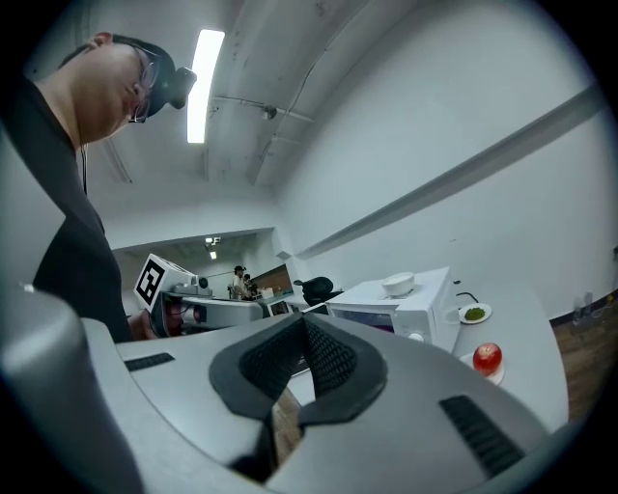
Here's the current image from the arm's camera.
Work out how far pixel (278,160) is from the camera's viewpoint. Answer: 2.46 metres
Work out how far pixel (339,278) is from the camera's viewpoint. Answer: 2.12 metres
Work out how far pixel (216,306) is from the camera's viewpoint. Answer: 0.14 metres
